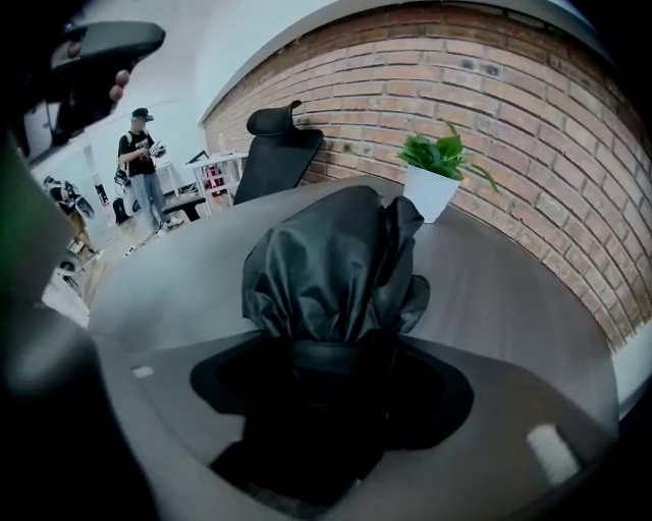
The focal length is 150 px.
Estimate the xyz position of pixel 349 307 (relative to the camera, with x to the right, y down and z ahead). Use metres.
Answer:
(0.011, 0.026, 0.078)

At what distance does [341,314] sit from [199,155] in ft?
6.099

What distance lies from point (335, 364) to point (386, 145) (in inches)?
24.47

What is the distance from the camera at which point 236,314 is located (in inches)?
4.72

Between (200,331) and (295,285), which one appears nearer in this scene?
(295,285)

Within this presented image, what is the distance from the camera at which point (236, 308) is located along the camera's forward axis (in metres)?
0.124

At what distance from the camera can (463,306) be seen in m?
0.139

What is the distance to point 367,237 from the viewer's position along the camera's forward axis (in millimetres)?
86

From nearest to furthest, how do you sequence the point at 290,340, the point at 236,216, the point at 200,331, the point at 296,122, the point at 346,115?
the point at 290,340
the point at 200,331
the point at 236,216
the point at 346,115
the point at 296,122

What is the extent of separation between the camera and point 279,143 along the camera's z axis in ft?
2.068

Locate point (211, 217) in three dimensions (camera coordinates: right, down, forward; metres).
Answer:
(-0.223, -0.078, 0.246)

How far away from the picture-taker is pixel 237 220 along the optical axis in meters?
0.239

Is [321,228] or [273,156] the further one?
[273,156]

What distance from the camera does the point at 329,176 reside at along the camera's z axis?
0.690 metres

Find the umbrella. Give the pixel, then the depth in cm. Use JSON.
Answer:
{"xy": [328, 259], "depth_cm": 8.1}

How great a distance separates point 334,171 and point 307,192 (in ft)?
1.316

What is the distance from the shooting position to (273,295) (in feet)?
0.265

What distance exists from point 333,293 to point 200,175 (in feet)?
4.707
